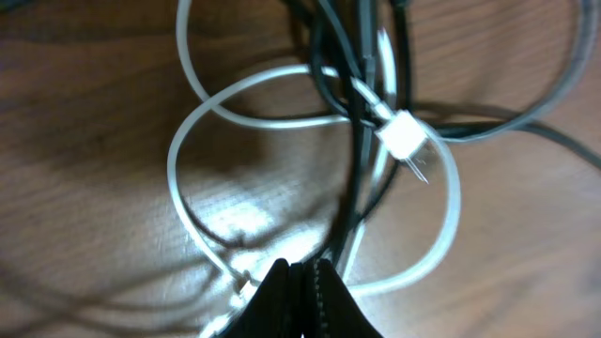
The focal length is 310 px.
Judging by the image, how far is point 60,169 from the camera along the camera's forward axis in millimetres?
104

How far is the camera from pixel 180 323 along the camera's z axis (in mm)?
132

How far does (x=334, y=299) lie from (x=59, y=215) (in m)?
0.103

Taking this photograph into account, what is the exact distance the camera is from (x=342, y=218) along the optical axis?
0.452ft

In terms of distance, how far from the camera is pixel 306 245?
0.137 metres

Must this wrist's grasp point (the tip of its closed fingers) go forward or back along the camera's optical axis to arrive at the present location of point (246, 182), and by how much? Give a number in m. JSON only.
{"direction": "forward", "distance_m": 0.027}

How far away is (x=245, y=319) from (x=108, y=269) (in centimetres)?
8.6

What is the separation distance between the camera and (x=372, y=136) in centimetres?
13.0

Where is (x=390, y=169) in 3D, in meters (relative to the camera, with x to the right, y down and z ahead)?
(0.039, 0.000, 0.137)

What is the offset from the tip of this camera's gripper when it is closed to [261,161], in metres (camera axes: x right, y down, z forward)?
(-0.015, -0.037, 0.026)

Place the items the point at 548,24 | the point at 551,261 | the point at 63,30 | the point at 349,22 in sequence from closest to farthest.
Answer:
the point at 63,30 → the point at 349,22 → the point at 548,24 → the point at 551,261

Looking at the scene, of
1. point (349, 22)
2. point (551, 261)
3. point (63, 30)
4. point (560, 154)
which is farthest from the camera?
point (551, 261)

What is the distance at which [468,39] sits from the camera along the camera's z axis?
0.129 meters

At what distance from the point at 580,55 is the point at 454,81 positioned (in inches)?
2.80

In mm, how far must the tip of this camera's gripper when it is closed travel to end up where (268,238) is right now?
39

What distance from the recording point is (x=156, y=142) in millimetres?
109

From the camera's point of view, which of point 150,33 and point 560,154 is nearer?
point 150,33

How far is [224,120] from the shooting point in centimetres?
11.3

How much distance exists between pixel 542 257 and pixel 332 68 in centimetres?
17.3

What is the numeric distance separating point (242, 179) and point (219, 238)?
0.089 ft

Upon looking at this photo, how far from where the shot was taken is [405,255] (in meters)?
0.153

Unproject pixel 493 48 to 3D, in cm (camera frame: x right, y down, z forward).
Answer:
(8.4, -5.3, 13.3)

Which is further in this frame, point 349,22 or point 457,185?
point 457,185

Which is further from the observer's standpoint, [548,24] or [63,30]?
[548,24]

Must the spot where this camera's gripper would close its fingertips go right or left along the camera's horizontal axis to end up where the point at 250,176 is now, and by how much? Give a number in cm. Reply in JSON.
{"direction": "left", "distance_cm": 2.0}

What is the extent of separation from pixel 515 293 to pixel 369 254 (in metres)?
0.109

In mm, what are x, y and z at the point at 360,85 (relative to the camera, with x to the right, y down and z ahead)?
(23, -33, 121)
